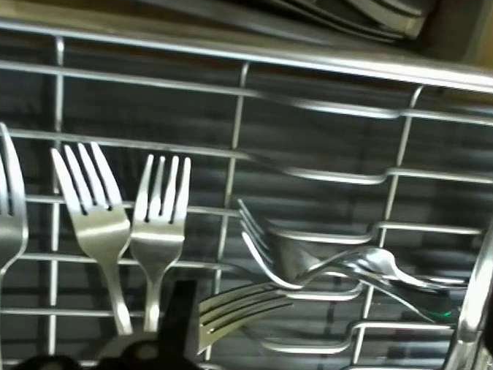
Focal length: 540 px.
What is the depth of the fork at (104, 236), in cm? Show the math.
True size ~ 2.7 cm
Edge pixels: (79, 245), (130, 228)
Apparent size = sqrt((130 - 79)**2 + (245 - 228)**2) = 54 px
Distance from the camera = focal length * true size / apparent size = 540 * 2.7 / 54 = 27.0 cm
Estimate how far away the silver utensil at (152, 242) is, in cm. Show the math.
True size ~ 2.7 cm
Edge pixels: (130, 240), (182, 246)
Apparent size = sqrt((182 - 130)**2 + (246 - 240)**2) = 52 px
Distance from the camera = focal length * true size / apparent size = 540 * 2.7 / 52 = 28.0 cm
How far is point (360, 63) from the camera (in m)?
0.236
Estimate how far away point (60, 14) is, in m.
0.216
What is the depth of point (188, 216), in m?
0.291
